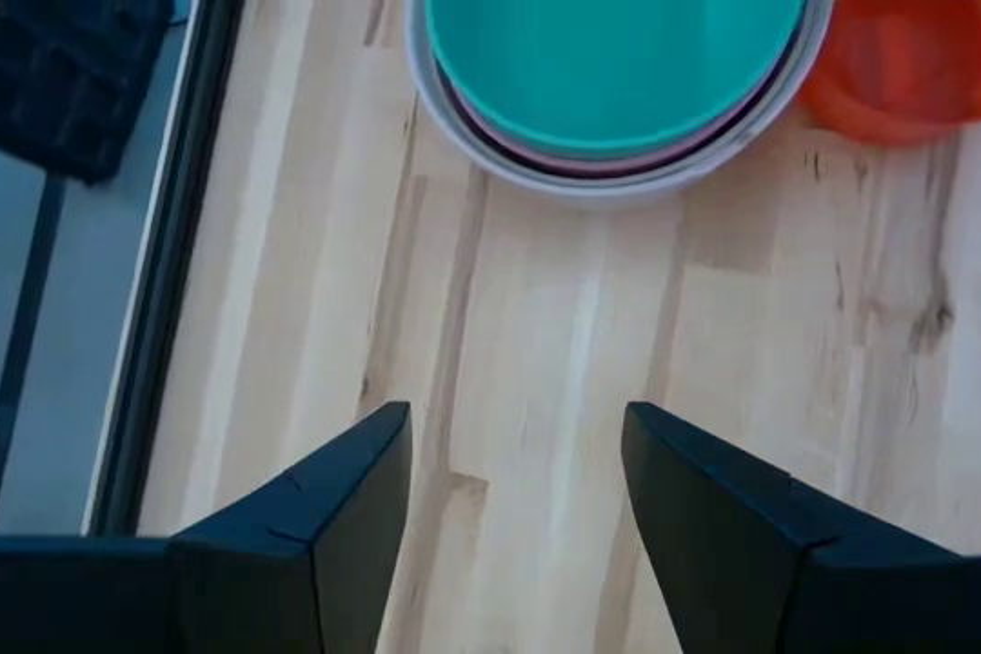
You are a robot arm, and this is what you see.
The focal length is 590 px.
claw alignment to the round pale grey plastic bowl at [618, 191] - Right: 0.056 m; up: 0.027 m.
gripper advance to level with the round pale grey plastic bowl - 0.156 m.
